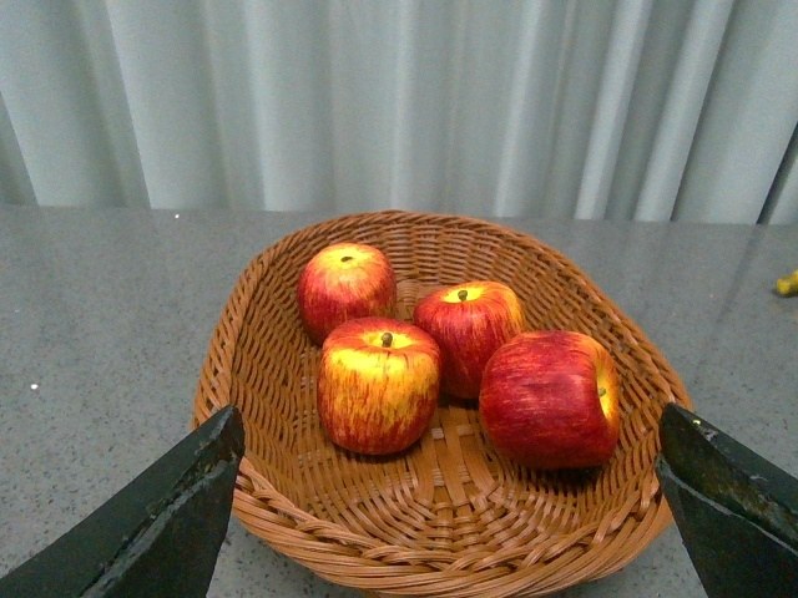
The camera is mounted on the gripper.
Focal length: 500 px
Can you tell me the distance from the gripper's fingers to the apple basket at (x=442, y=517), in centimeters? 16.2 cm.
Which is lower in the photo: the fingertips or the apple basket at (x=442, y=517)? The apple basket at (x=442, y=517).
